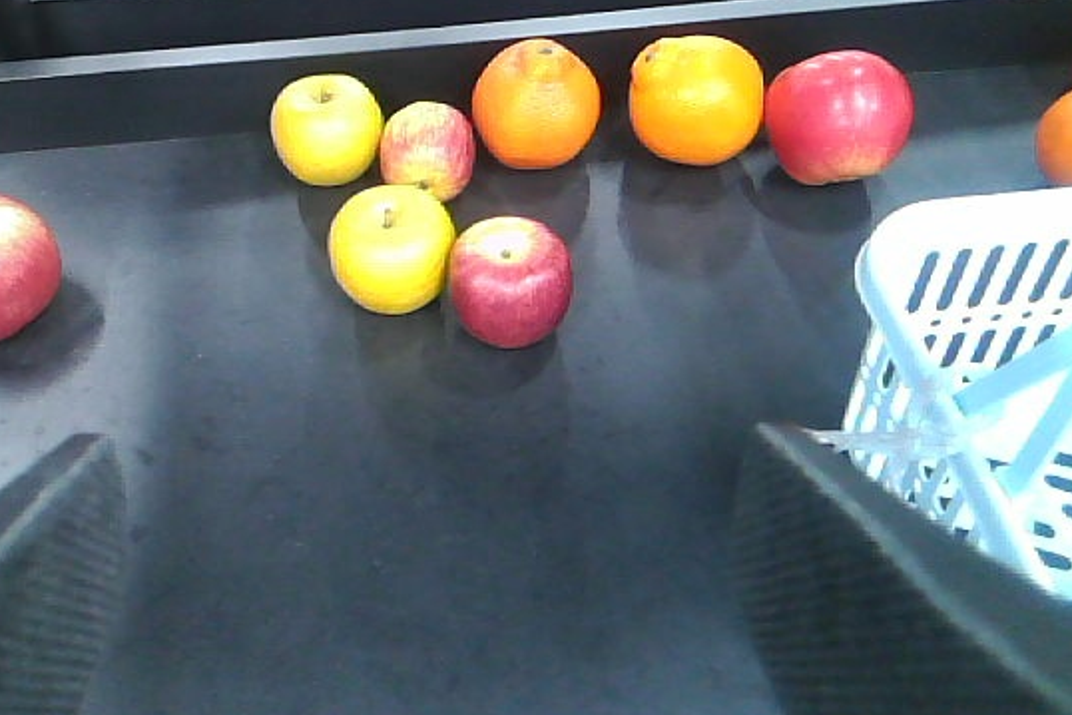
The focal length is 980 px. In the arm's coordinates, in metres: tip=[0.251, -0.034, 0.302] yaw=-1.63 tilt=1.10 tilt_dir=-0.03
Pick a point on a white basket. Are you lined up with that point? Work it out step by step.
White basket: pixel (967, 421)
Where the gripper would land if lowered straight down: below the picture
Offset right in the picture: about 0.199 m
Offset up in the picture: about 0.144 m
Picture right, in the arm's axes = (cos(yaw), sin(yaw)) = (cos(-1.63), sin(-1.63)) = (-0.059, -0.998)
Picture up, in the arm's axes = (-sin(yaw), cos(yaw)) = (0.998, -0.059)
Move = offset right * picture right + offset up * picture up = 0.199 * (-0.059, -0.998) + 0.144 * (0.998, -0.059) = (0.132, -0.207) m
New position = tip + move = (0.251, -0.034) + (0.132, -0.207) = (0.383, -0.241) m
Length of the move = sqrt(0.132^2 + (-0.207)^2) = 0.246 m
Lined up (within 0.02 m)? 0.246 >= 0.02, so no
